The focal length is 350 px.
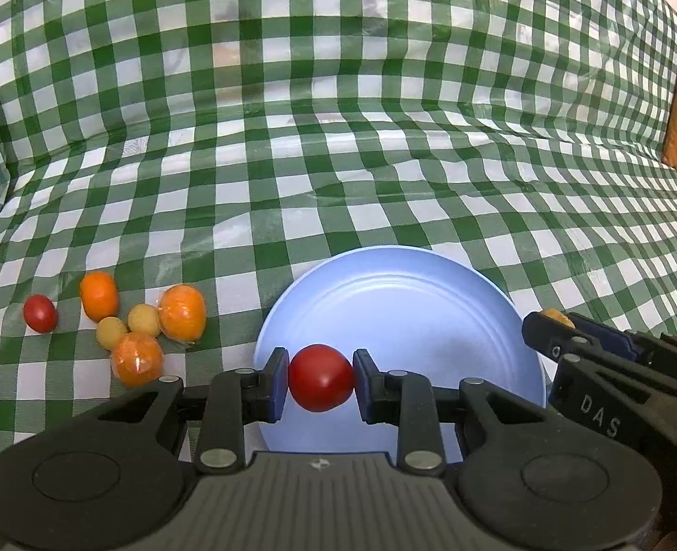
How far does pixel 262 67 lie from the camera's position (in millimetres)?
365

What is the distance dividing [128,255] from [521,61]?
588mm

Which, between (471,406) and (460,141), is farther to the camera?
(460,141)

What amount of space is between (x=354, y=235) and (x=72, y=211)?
0.986 feet

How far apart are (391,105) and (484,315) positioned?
0.327 meters

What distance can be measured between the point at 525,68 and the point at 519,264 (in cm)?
35.6

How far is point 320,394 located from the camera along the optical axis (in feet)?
0.431

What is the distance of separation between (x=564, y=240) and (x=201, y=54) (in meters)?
0.471

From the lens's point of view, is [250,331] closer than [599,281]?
Yes

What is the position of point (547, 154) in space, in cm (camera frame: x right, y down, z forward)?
(31.2, -17.6, 42.5)

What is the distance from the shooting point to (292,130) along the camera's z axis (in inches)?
14.83

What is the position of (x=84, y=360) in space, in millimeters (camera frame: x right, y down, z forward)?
(-192, 65, 207)

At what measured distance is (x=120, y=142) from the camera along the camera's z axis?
14.11 inches

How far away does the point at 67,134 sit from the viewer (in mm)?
324

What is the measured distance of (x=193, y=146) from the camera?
35.5cm

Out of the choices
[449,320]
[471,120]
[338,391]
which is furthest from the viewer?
[471,120]

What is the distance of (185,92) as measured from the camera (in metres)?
0.355

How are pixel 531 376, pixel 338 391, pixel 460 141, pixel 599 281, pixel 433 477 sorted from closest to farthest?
1. pixel 433 477
2. pixel 338 391
3. pixel 531 376
4. pixel 599 281
5. pixel 460 141

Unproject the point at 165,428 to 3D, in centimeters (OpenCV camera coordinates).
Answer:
(-4.0, 3.6, 6.8)

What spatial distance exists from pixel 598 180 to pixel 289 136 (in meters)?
0.485

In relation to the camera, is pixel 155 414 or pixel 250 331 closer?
pixel 155 414

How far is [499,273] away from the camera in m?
0.298

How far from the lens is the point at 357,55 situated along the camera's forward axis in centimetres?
38.1
